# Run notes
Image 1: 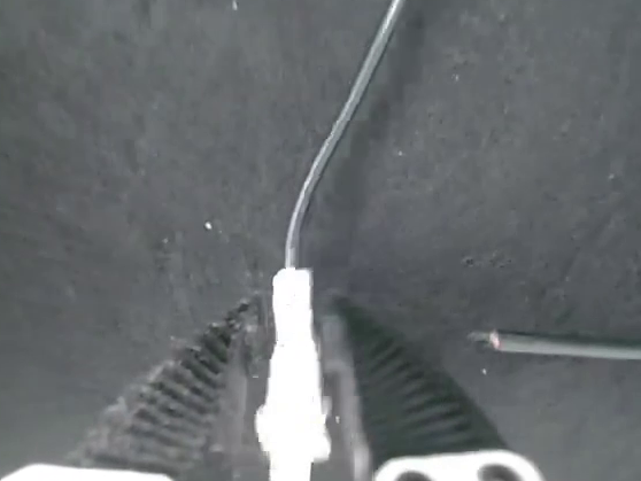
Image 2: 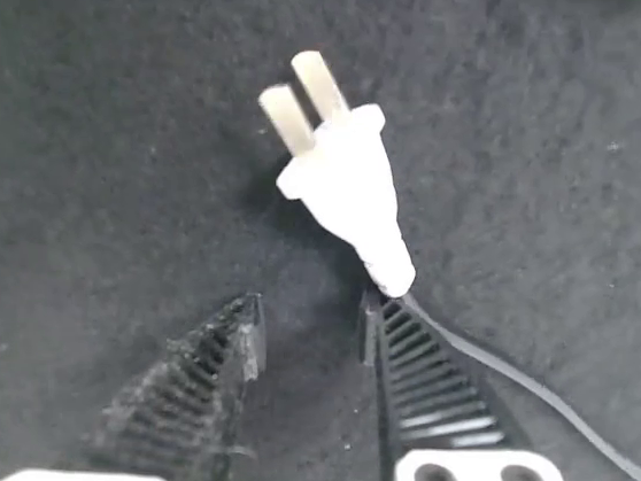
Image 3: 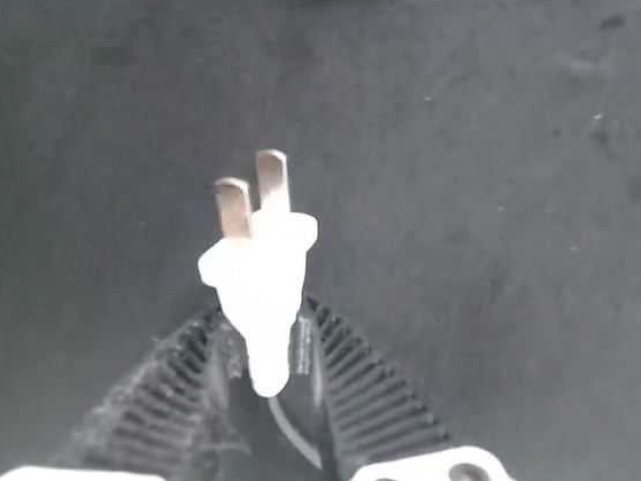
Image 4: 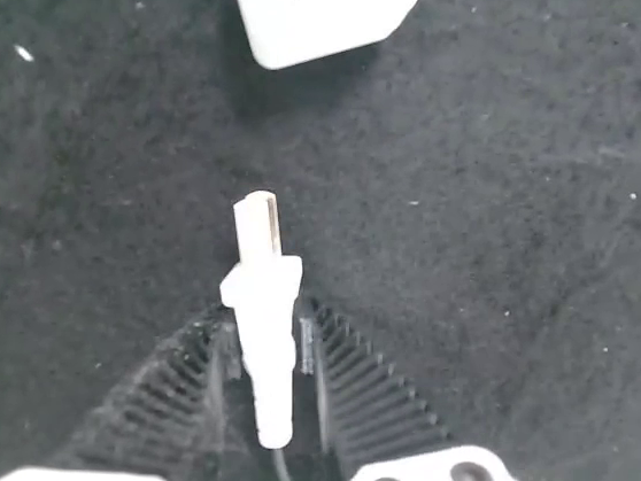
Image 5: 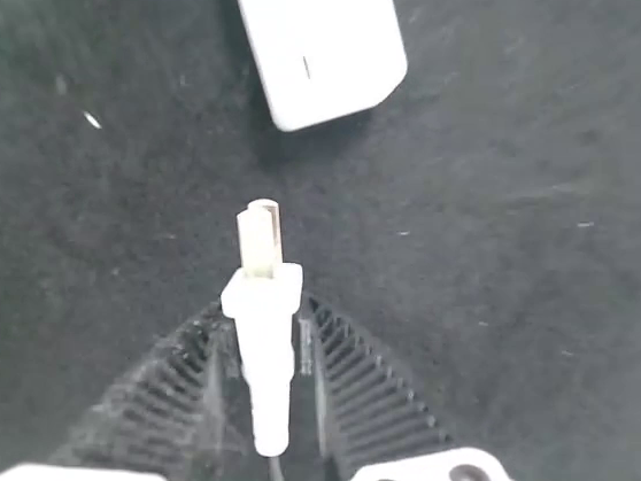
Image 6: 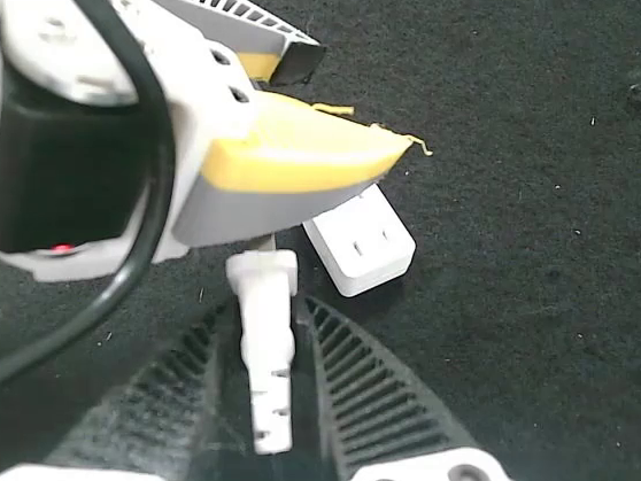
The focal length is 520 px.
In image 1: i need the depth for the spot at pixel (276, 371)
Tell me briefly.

I'd estimate 11.7 cm.

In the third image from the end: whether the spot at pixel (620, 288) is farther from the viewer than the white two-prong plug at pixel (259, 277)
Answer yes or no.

yes

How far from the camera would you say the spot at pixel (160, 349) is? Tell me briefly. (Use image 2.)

Maybe 11.9 cm.

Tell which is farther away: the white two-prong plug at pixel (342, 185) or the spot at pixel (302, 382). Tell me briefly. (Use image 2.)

The spot at pixel (302, 382) lies farther out.

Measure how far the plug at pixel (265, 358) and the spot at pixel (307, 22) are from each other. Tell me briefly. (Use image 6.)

That's roughly 19.6 cm.

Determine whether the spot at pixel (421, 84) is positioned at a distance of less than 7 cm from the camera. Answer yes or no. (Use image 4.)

no

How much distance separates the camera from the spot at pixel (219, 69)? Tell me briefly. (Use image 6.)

9.1 cm from the camera.

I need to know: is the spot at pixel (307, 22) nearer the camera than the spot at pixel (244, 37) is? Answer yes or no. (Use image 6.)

no

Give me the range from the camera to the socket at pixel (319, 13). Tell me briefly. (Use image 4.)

About 8.8 cm.

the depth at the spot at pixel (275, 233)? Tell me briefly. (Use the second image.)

Maybe 11.4 cm.

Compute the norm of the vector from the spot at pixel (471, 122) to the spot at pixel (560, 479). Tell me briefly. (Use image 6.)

15.0 cm or so.

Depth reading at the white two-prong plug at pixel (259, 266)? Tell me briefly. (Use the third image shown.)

Close to 11.0 cm.

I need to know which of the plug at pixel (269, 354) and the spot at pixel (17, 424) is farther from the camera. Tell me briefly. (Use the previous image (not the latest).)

The spot at pixel (17, 424), by depth.

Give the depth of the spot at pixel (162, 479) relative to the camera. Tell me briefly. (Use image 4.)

About 7.6 cm from the camera.

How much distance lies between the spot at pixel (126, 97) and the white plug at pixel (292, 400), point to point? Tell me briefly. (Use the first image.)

8.0 cm

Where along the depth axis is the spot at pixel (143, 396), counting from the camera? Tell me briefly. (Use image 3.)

9.0 cm from the camera.

